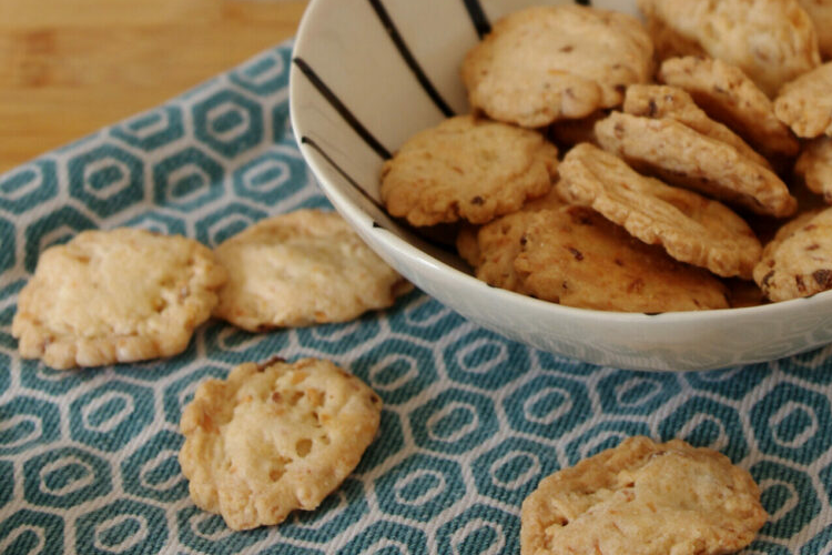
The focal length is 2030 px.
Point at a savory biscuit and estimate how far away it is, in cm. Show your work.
Pixel: (607, 266)
Opposite edges: (520, 244), (726, 299)
Size in the image = √((726 - 520)² + (299 - 244)²) = 213 px
Real size ≈ 3.7 cm
Distance = focal length × real size / size in the image = 2030 × 3.7 / 213 = 35.3 cm
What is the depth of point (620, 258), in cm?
35.4
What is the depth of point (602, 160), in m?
0.36
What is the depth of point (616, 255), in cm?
35.5
